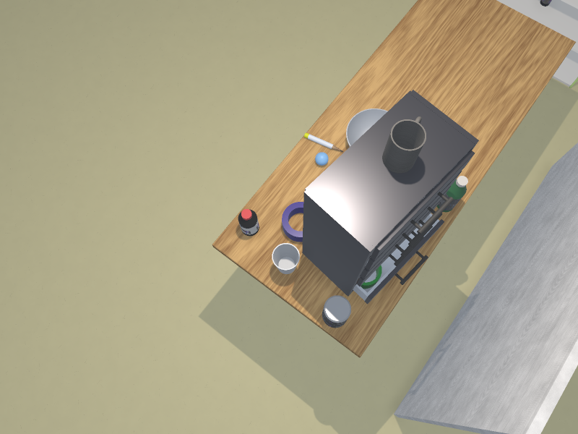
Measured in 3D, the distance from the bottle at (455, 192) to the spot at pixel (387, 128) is 0.42 metres.
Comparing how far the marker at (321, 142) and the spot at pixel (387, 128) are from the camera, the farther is the marker at (321, 142).
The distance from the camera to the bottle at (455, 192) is 1.41 metres.
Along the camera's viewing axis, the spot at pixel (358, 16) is 2.65 metres out.
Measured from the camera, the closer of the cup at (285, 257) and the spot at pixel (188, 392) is the cup at (285, 257).
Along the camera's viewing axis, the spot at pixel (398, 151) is 0.98 metres out.
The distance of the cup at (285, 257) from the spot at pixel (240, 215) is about 0.19 metres.
